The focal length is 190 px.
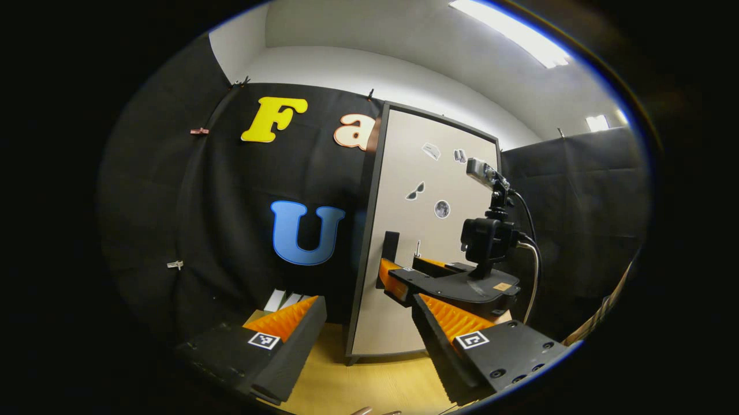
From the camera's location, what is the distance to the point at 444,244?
0.403 meters

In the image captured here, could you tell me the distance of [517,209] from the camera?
961 millimetres

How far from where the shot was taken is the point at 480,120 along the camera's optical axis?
125.6cm

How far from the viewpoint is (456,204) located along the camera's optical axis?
16.20 inches

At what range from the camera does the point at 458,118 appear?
116.4 centimetres

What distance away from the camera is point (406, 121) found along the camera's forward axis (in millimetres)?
408

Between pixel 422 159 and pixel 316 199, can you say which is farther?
pixel 316 199

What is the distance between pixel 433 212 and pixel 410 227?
0.227ft

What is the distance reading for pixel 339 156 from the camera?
814 mm

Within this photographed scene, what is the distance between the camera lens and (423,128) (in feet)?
1.353

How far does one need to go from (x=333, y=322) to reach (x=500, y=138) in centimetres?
213.7

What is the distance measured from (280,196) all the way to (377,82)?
3.468ft

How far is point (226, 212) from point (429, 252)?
0.824m

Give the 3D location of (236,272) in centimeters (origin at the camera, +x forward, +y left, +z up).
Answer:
(65.9, 61.6, -33.0)

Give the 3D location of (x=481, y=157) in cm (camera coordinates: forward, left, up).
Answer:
(43.3, -32.3, 17.2)

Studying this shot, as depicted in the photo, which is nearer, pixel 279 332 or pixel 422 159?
pixel 279 332

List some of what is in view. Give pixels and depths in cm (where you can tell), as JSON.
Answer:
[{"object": "table", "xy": [358, 380]}, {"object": "black vertical handle", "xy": [391, 246], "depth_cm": 33.8}]

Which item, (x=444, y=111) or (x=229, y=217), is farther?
(x=444, y=111)
